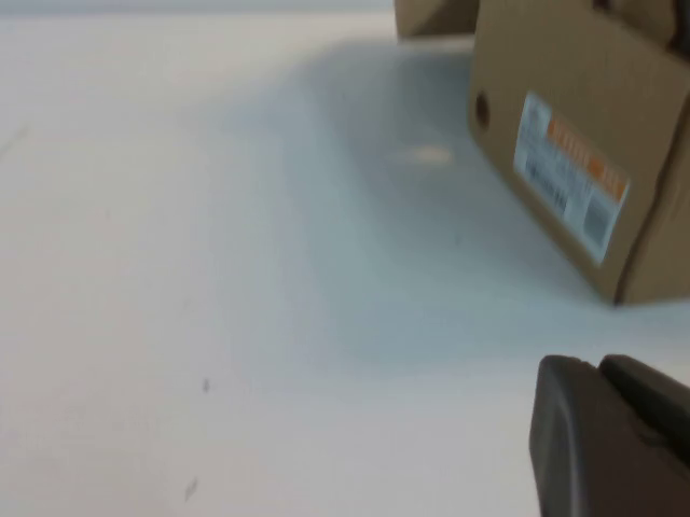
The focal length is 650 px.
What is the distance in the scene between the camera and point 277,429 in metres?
0.26

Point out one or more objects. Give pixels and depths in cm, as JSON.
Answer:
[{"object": "box", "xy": [562, 97], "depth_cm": 34.1}]

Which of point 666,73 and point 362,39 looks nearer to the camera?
point 666,73

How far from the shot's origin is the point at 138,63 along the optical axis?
22.63 inches

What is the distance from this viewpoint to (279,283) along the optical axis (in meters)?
0.34

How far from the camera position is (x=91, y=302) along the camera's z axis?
322 mm

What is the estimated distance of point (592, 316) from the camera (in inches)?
12.71

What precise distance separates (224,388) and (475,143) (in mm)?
273

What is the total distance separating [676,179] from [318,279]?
0.560 ft

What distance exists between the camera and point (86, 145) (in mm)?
451

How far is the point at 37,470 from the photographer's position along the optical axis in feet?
0.81

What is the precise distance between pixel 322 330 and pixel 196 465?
0.293 feet

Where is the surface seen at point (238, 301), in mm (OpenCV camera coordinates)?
(-51, 14, 325)

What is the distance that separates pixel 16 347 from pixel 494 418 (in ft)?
0.69

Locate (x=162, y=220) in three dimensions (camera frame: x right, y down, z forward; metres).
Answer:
(-0.104, -0.031, 0.382)

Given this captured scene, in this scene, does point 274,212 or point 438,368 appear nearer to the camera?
point 438,368

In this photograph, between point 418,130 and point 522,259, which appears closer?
point 522,259

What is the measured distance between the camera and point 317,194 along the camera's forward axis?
409 millimetres
